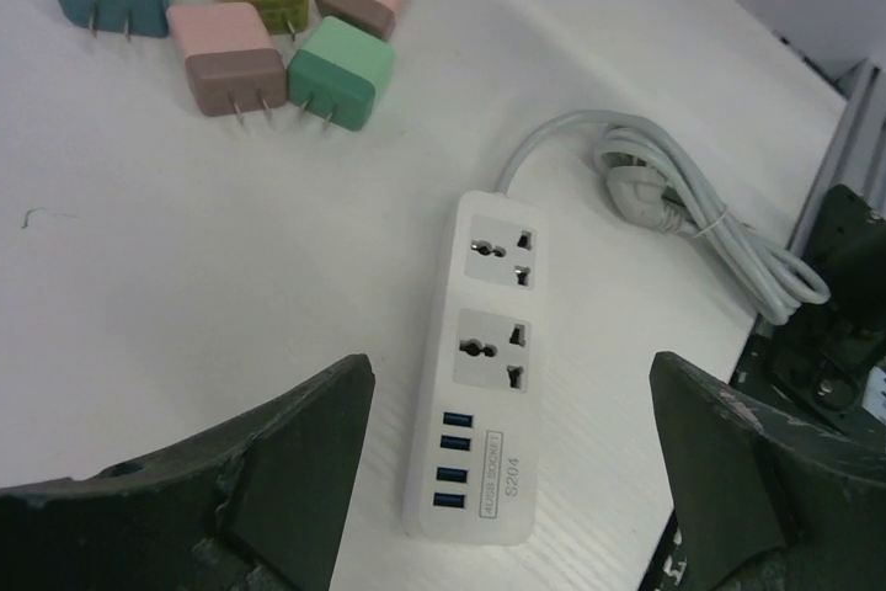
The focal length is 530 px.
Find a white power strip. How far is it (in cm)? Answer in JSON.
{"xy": [475, 443], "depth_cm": 21.6}
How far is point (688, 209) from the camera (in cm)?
31.7
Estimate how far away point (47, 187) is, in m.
0.220
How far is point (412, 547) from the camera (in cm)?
22.1
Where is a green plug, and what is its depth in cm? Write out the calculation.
Location: (341, 67)
Endpoints: (316, 115), (362, 32)
Span in pixels = sqrt((362 - 316)**2 + (115 - 32)**2) = 95 px
True span ~ 5.0 cm
Depth = focal length * true span / span in pixels = 530 * 5.0 / 95 = 27.9 cm
